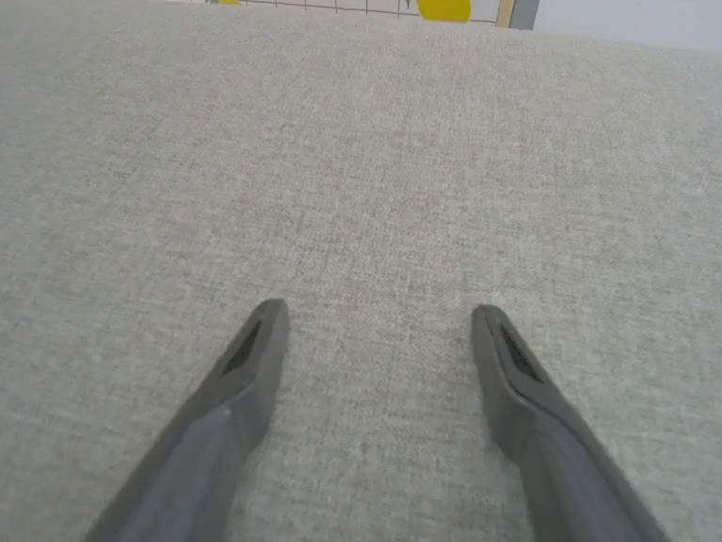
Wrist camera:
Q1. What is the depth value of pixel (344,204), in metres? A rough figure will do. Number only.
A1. 0.13

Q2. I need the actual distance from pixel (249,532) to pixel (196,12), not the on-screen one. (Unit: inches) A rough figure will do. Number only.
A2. 9

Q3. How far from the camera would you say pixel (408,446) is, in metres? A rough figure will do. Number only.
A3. 0.09

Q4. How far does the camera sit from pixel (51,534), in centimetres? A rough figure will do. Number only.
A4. 8

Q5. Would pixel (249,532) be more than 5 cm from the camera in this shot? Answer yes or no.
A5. Yes

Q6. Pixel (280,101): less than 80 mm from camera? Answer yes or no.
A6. No

